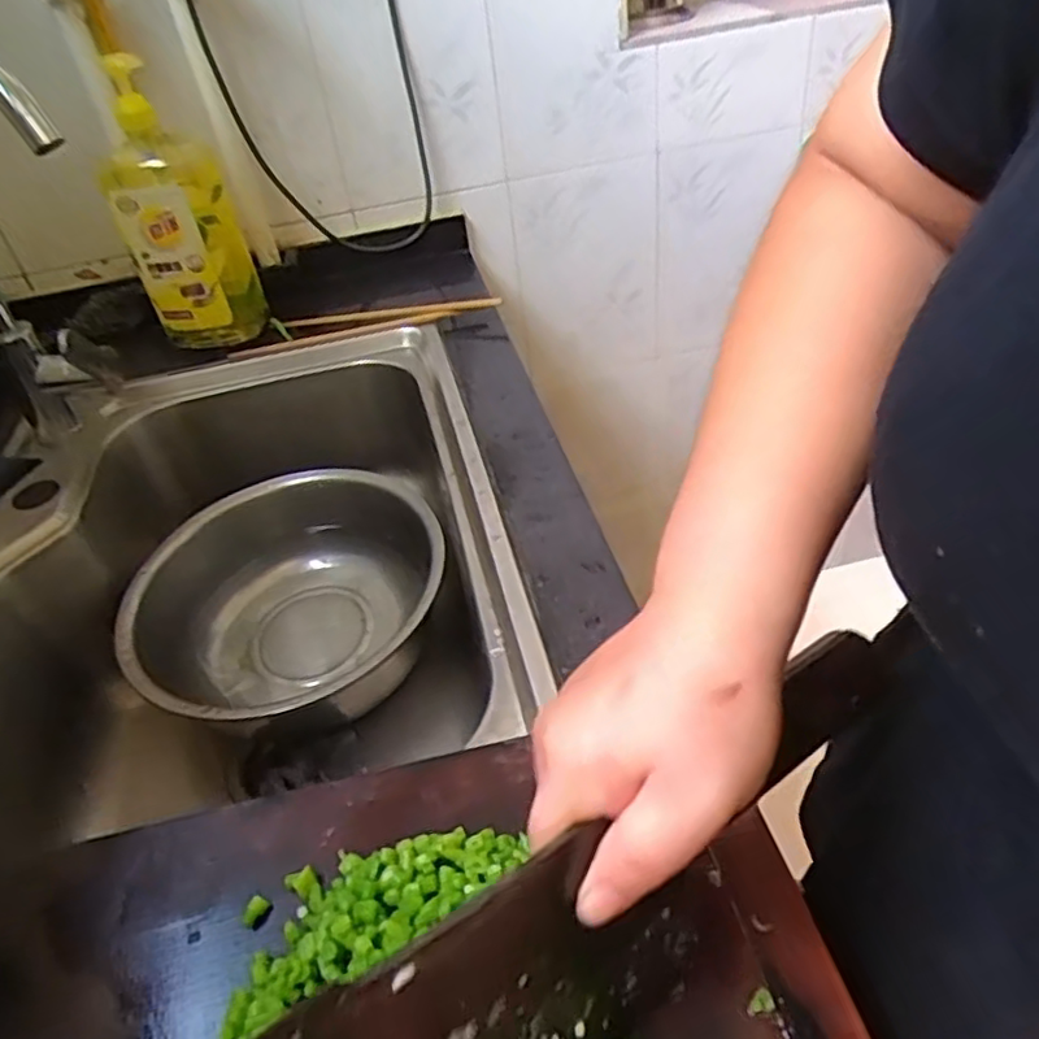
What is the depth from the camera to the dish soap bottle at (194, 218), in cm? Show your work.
Opposite edges: (109, 53), (230, 347)
Real size parallel to the image plane ≈ 33.5 cm
Size in the image = √((230 − 109)² + (347 − 53)²) = 318 px
Focal length ≈ 760 px
Depth = focal length × real size ÷ size in the image = 760 × 33.5 ÷ 318 = 80.1 cm
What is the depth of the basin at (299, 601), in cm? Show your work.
Opposite edges: (119, 604), (434, 604)
Real size parallel to the image plane ≈ 29.0 cm
Size in the image = 434 − 119 = 315 px
Depth = focal length × real size ÷ size in the image = 760 × 29.0 ÷ 315 = 70.0 cm
